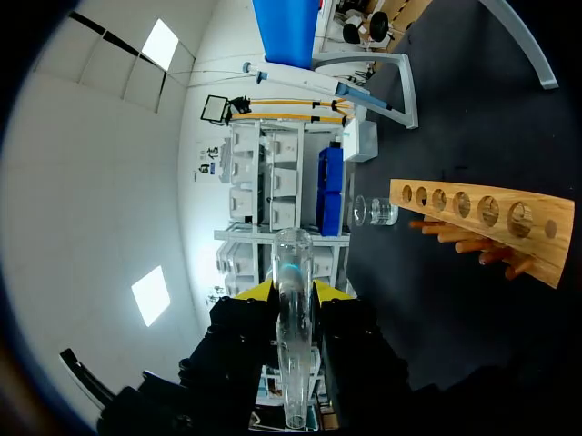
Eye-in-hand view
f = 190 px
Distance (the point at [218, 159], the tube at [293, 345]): 2.50 m.
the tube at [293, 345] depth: 0.12 m.
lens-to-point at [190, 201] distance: 2.38 m.
